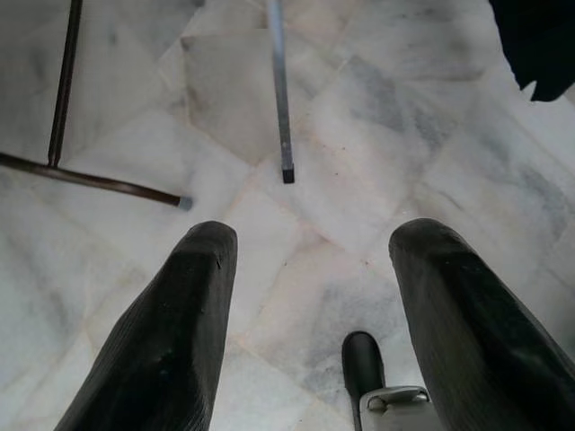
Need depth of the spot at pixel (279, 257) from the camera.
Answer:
663mm.
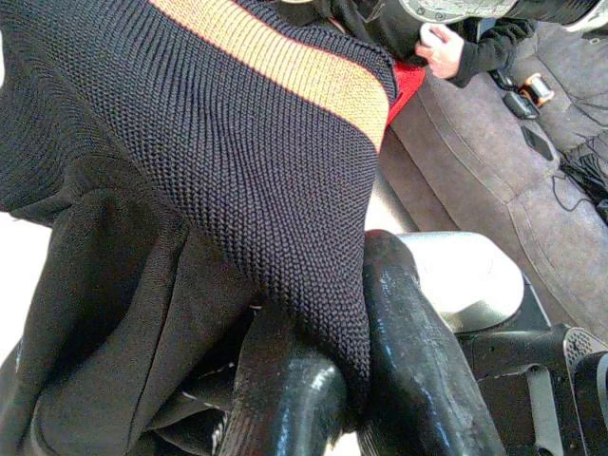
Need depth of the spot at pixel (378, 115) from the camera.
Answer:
79mm.
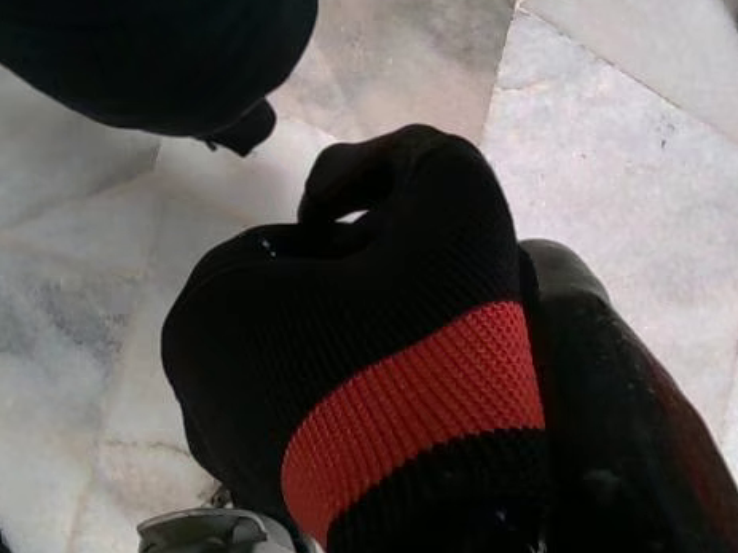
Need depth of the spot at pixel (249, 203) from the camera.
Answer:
604mm.
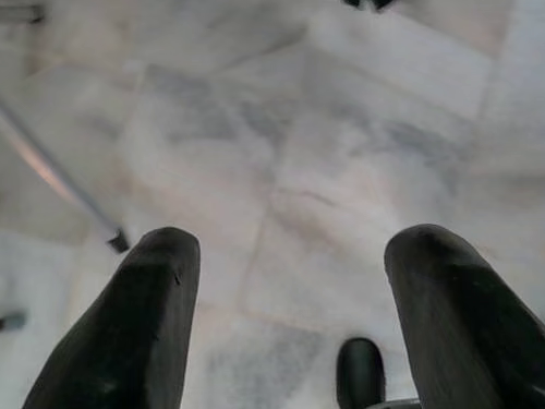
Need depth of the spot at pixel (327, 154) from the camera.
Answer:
696mm.
